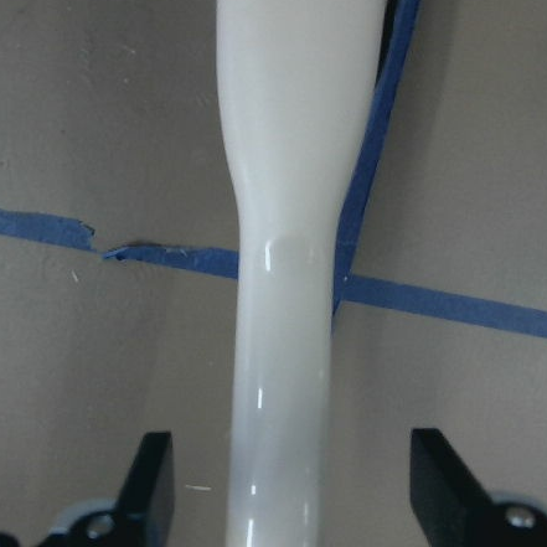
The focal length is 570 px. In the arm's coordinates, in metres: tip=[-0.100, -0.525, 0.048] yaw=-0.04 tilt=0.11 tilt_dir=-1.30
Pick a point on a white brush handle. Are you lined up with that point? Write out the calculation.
White brush handle: at (299, 13)
Spot straight below the gripper: (291, 461)
Offset right in the picture ≈ 0.000 m
Offset up in the picture ≈ 0.115 m
Picture right, in the arm's axes = (cos(yaw), sin(yaw)) = (cos(-0.04), sin(-0.04)) = (0.999, -0.040)
Picture up, in the arm's axes = (-sin(yaw), cos(yaw)) = (0.040, 0.999)
Move = offset right × picture right + offset up × picture up = 0.000 × (0.999, -0.040) + 0.115 × (0.040, 0.999) = (0.005, 0.115) m
Goal = tip + move = (-0.100, -0.525) + (0.005, 0.115) = (-0.095, -0.410) m
Length of the move = √(0.005² + 0.115²) = 0.115 m
Lined up (within 0.02 m)? 0.115 ≥ 0.02, so no
